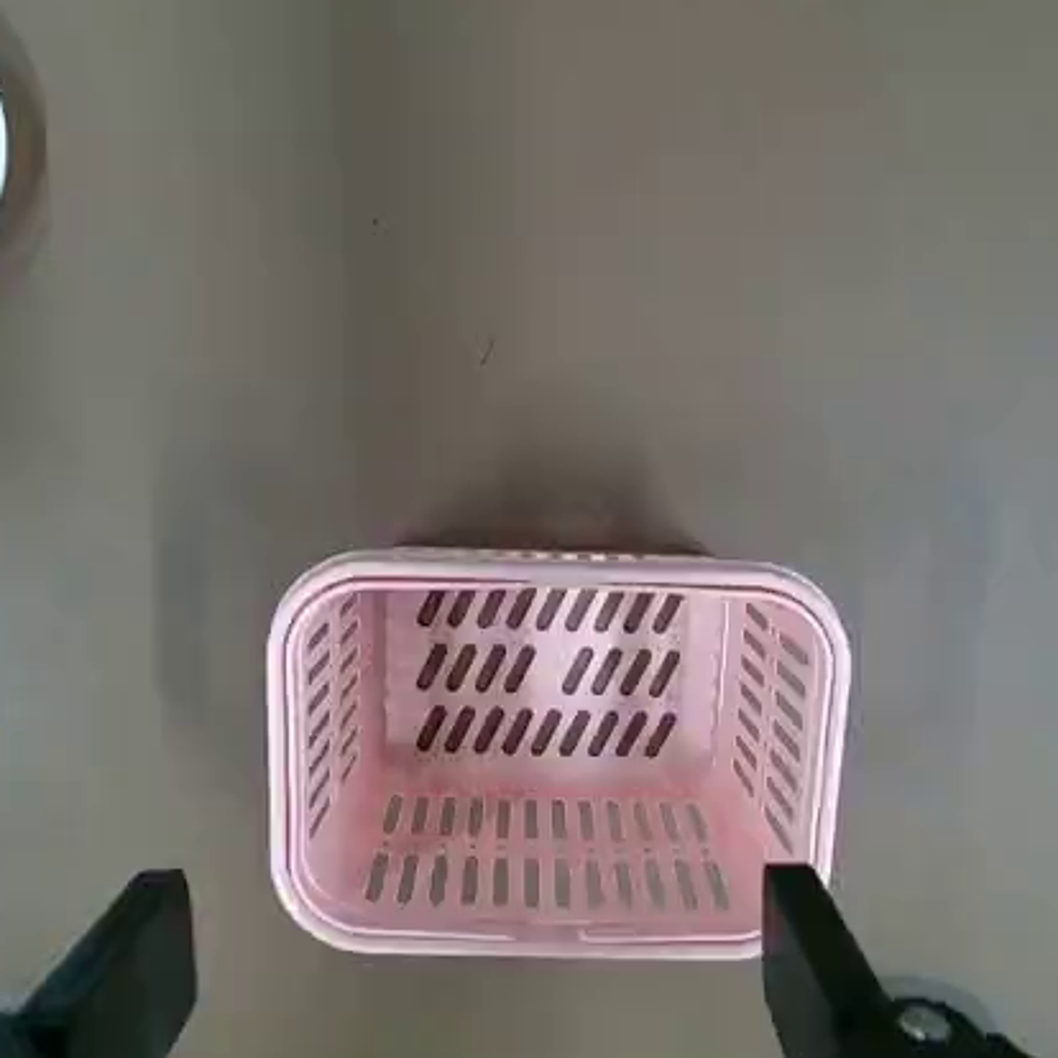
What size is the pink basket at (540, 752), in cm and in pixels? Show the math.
Real span ≈ 27.5 cm
Edges: (272, 748), (839, 762)
Span in pixels = √((839 − 272)² + (762 − 748)²) = 567 px
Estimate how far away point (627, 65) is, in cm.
56.0
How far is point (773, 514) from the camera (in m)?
0.607
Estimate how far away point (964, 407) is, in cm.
59.6
